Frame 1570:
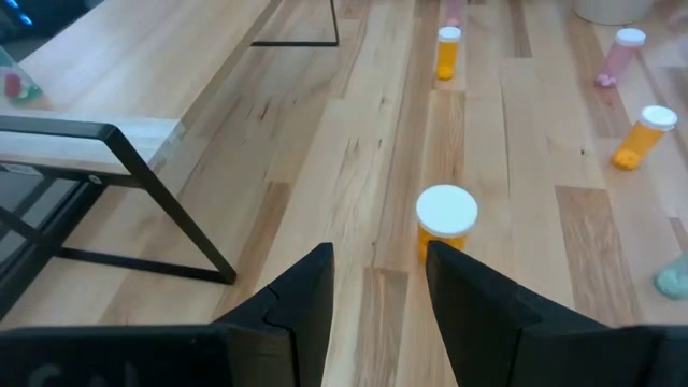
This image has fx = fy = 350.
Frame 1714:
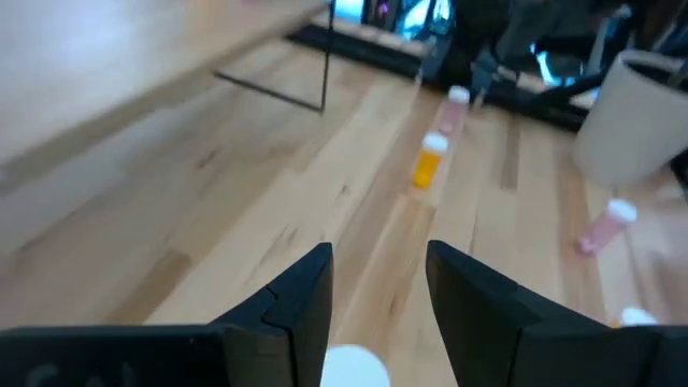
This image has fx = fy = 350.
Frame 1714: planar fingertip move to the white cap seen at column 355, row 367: left: 6 mm, down: 99 mm
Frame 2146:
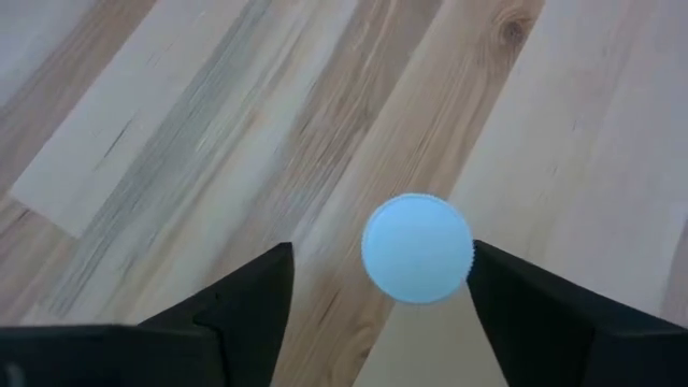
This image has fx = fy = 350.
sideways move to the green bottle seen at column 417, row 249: right: 7 mm
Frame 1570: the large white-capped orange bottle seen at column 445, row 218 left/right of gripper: right
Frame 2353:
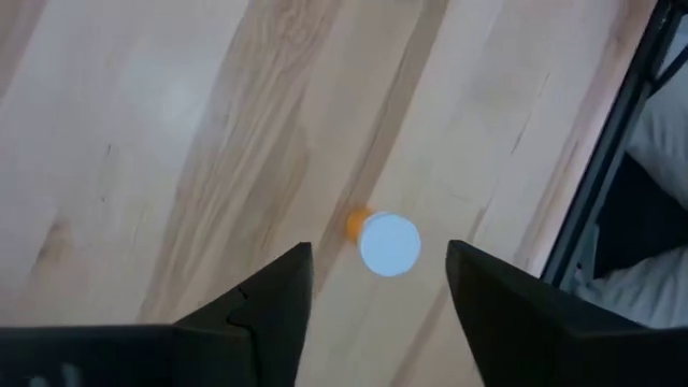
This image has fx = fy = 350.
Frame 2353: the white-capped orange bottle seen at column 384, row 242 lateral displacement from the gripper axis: right: 5 mm
